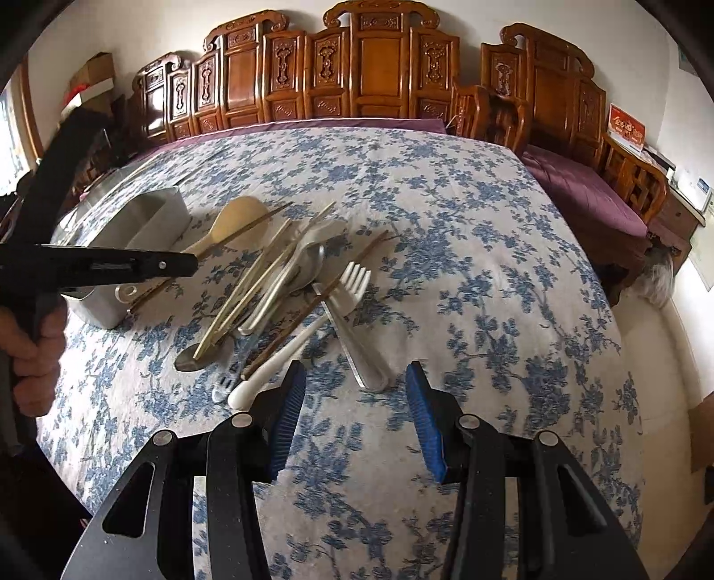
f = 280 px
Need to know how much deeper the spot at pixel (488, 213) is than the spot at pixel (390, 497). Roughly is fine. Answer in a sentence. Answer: Along the depth axis, the spot at pixel (488, 213) lies beyond the spot at pixel (390, 497) by 184 millimetres.
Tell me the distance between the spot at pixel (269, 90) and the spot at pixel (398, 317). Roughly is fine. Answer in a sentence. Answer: The vector from the spot at pixel (269, 90) to the spot at pixel (398, 317) has a length of 1381 millimetres.
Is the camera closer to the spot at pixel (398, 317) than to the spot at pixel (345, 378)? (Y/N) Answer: N
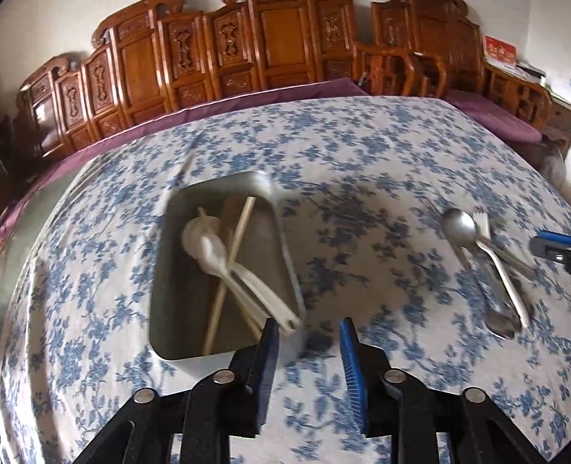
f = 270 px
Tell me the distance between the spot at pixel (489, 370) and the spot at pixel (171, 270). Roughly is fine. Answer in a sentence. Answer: The vector from the spot at pixel (489, 370) to the spot at pixel (171, 270) has a length of 314 millimetres.
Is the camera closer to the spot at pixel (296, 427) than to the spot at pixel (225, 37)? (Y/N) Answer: Y
